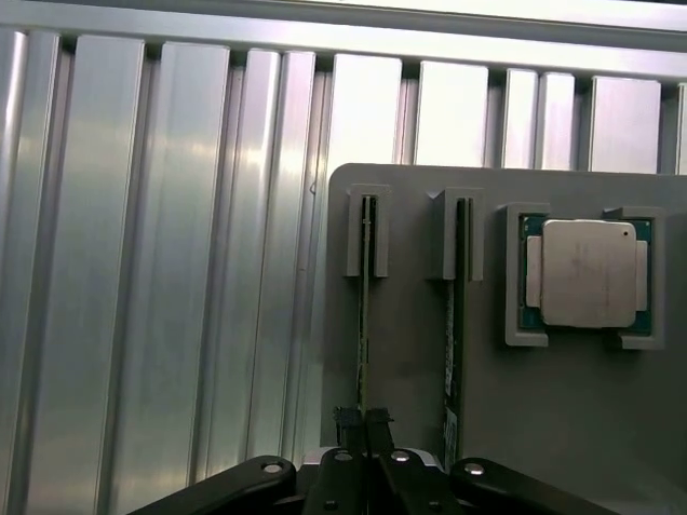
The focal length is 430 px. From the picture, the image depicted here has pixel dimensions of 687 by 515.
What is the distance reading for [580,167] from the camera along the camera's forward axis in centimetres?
19.5

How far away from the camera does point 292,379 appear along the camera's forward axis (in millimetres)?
186

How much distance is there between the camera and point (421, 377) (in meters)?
0.18

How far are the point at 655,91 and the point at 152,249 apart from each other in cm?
24.0

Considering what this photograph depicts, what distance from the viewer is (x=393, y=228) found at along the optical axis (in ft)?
0.61

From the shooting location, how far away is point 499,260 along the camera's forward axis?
0.596 feet

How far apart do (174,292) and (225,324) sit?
27mm

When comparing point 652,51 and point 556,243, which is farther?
point 652,51

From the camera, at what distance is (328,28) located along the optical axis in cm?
19.7

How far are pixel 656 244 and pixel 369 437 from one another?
0.14m

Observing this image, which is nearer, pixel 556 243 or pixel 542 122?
pixel 556 243

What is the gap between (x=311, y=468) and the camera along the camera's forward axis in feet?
0.35

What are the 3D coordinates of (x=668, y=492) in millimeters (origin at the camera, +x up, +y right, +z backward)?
(-100, 138, -179)

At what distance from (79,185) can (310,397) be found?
141 mm

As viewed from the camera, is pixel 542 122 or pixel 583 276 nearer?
pixel 583 276

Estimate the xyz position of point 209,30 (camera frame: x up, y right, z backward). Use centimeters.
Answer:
(10.4, -6.2, -19.5)

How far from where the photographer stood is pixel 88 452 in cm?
18.3

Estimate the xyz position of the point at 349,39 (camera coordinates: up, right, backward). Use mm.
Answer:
(101, 3, -196)

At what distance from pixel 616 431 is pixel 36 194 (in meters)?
0.28

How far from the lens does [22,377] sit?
0.18 metres

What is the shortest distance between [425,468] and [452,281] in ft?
0.28
